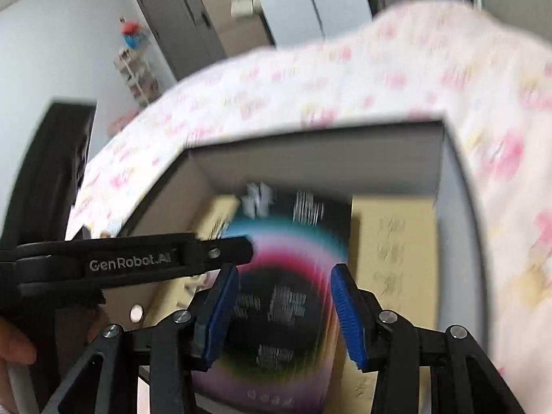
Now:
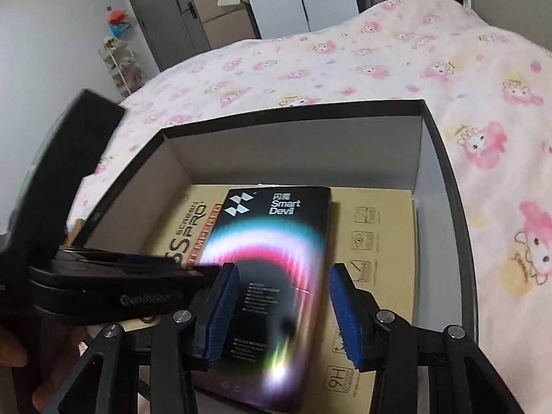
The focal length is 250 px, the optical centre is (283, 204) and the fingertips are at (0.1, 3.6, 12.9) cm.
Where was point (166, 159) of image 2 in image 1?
[190, 172]
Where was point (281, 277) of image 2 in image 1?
[303, 285]
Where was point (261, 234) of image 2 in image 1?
[284, 243]
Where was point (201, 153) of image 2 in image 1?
[225, 166]
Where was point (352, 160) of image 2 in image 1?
[374, 172]
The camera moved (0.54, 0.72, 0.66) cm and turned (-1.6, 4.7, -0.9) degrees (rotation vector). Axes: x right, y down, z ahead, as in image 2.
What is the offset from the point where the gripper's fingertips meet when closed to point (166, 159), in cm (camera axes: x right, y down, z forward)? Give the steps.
Same point in image 1: (190, 172)
Lens distortion: too large to triangulate
Depth by eye ≈ 28.5 cm
Right of the camera ≈ -14.8 cm
Down from the camera ≈ -5.7 cm
From the fingertips = (right, down, depth) − fingertips = (-14.8, -5.7, 28.5) − (0.1, 3.6, 12.9) = (-14.9, -9.3, 15.6) cm
Between the fingers? no
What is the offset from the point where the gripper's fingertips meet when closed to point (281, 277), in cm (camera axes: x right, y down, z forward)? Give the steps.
Same point in image 1: (303, 285)
Lens distortion: small
Without the rotation = (303, 285) rotated by (1.6, -4.7, 0.9) degrees = (281, 277)
Disparity in x = 281 − 281 = 0 px, too small to triangulate
Depth by eye ≈ 16.7 cm
Right of the camera = (x − centre x) × depth / focal length = (281 − 283) × 16.7 / 250 = -0.1 cm
Down from the camera = (y − centre y) × depth / focal length = (277 − 204) × 16.7 / 250 = 4.9 cm
From the fingertips = (right, down, depth) − fingertips = (-0.1, 4.9, 16.7) − (0.1, 3.6, 12.9) = (-0.2, 1.3, 3.8) cm
Between the fingers? no
